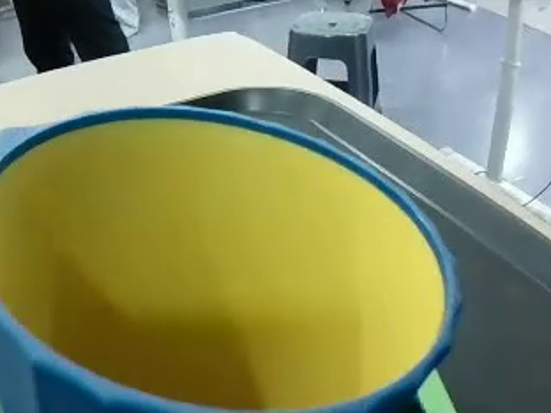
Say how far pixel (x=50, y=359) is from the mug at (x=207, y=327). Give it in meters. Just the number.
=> 0.07
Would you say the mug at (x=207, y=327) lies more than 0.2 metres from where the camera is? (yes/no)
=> No
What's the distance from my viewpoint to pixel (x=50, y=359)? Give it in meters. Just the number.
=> 0.07
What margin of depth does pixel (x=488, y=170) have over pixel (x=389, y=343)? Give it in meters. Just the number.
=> 1.88
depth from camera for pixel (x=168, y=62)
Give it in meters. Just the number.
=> 0.51
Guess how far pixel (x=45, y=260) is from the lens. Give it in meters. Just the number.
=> 0.11
